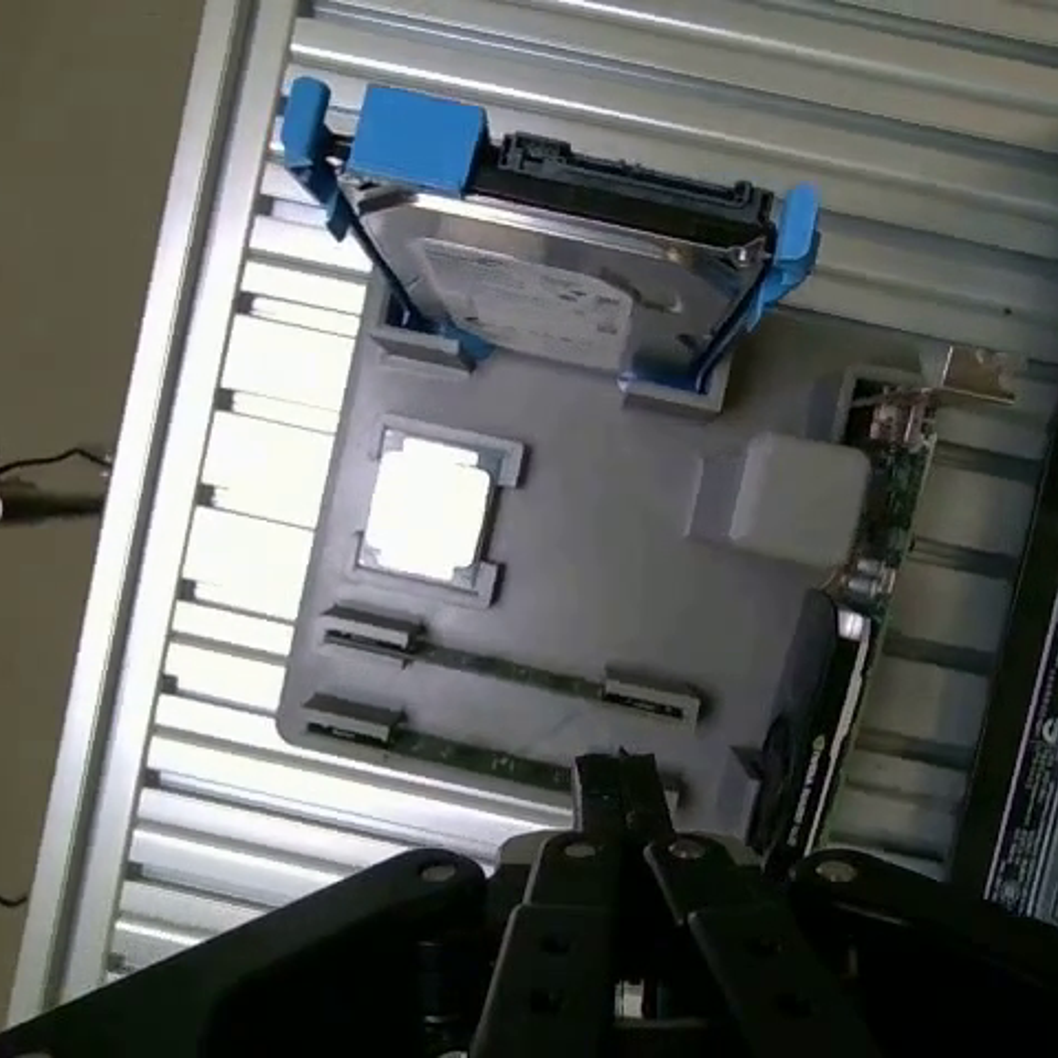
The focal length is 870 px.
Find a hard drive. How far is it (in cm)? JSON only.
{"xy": [532, 247], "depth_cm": 20.4}
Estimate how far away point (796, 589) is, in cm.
33.5
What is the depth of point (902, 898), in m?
0.10
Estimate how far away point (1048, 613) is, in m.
0.33
